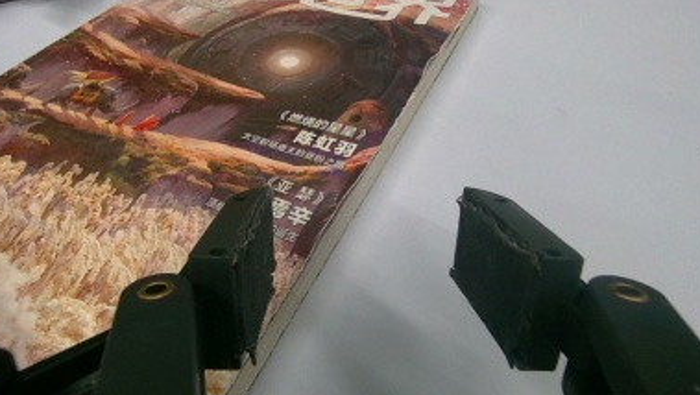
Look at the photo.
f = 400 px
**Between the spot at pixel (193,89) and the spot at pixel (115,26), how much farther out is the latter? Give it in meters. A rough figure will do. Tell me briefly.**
0.03 metres farther.

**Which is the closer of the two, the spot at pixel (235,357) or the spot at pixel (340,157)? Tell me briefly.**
The spot at pixel (235,357).

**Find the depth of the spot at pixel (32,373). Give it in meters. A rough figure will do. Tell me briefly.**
I'd say 0.06 metres.

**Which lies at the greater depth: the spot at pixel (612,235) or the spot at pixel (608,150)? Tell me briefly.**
Probably the spot at pixel (608,150).

